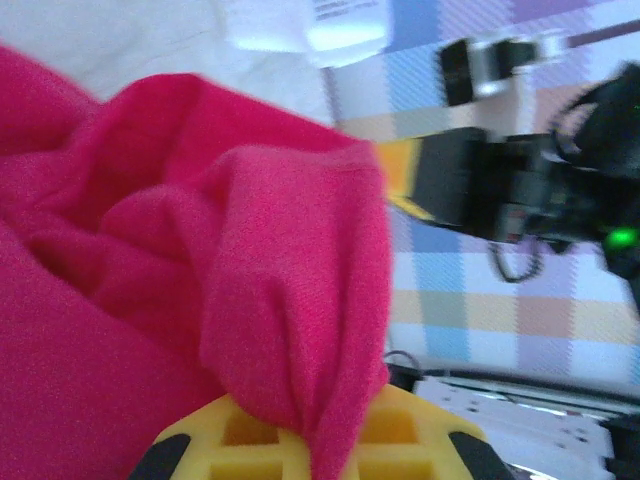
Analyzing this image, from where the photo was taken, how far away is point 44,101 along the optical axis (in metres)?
0.210

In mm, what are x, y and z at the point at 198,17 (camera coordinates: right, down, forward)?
(-108, -208, 362)

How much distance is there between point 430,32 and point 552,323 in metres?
0.533

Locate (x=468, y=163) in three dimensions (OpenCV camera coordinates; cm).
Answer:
(9.7, -4.9, 24.6)

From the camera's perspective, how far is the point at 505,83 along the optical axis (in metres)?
0.246

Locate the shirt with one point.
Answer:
(291, 281)

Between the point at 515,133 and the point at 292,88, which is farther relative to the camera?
the point at 292,88

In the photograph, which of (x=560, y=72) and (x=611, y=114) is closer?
(x=611, y=114)

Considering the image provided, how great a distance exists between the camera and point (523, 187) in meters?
0.225

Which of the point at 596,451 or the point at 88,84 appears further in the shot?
the point at 596,451

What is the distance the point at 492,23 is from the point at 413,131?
0.179 m

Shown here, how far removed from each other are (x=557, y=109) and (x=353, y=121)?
30.0cm

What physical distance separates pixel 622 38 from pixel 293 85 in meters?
0.406

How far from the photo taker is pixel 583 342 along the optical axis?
68.7 cm

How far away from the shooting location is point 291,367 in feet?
0.216

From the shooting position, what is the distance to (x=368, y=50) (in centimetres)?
44.9

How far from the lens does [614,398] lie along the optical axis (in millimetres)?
707

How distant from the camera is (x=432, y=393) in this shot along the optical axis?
1.550 feet
